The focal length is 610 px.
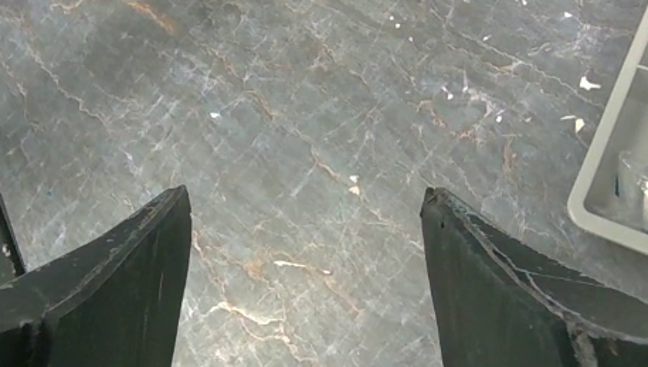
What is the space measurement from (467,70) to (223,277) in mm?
189

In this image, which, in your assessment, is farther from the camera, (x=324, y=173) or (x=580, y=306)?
(x=324, y=173)

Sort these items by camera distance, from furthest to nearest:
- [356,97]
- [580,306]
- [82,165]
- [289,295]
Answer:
[82,165]
[356,97]
[289,295]
[580,306]

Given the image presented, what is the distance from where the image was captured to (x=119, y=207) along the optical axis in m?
0.40

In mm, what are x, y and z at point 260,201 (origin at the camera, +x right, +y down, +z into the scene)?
(-39, 11, 373)

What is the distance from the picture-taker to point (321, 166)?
0.37 meters

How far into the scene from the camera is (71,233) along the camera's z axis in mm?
403

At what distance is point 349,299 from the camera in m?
0.34

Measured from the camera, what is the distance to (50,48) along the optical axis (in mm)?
461

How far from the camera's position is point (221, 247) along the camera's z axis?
0.37 metres

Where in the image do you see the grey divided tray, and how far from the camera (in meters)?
(621,143), 0.326 meters

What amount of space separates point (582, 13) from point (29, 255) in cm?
38.1

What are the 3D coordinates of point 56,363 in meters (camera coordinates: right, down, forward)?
(-0.031, 0.021, 0.072)

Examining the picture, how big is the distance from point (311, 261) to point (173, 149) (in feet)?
0.40

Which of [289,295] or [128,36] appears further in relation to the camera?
[128,36]

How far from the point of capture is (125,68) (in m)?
0.43

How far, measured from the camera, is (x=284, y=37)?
0.41 meters

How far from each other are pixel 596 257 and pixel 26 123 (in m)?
0.39
